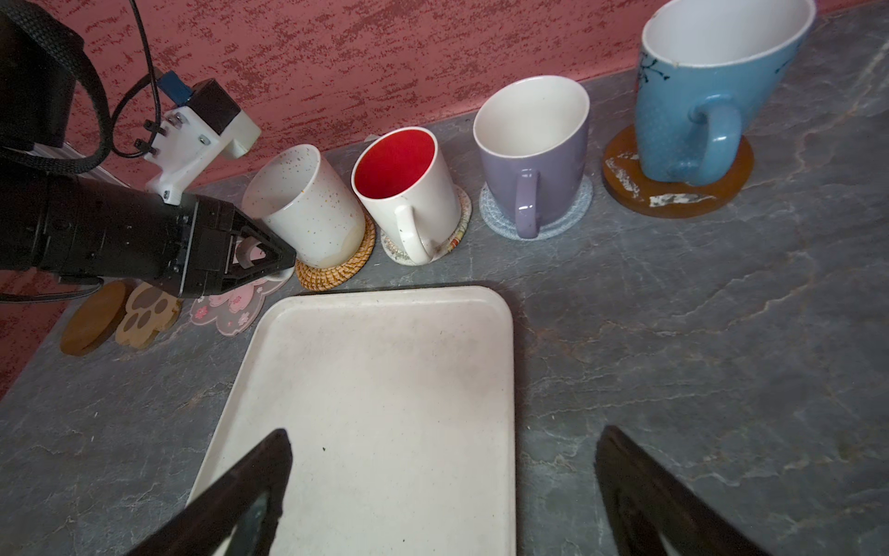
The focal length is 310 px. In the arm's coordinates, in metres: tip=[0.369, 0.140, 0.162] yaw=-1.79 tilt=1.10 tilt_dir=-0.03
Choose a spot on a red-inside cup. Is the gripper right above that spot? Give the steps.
Red-inside cup: at (396, 161)
Going straight down, the gripper lands at: (511, 475)
Gap right in the image ≈ -0.067 m
Gap up in the image ≈ 0.247 m
Image right, in the arm's axes = (cos(yaw), sin(yaw)) = (cos(-1.79), sin(-1.79)) = (-0.217, -0.976)
Image up, in the arm's axes = (-sin(yaw), cos(yaw)) = (0.976, -0.217)
Move = gap right × image right + gap up × image up = -0.067 × (-0.217, -0.976) + 0.247 × (0.976, -0.217) = (0.256, 0.012) m
Target = tip + move = (0.369, 0.140) + (0.256, 0.012) = (0.625, 0.152) m
Distance to move = √(0.256² + 0.012²) = 0.256 m
Lined up (within 0.02 m)? 0.256 ≥ 0.02, so no
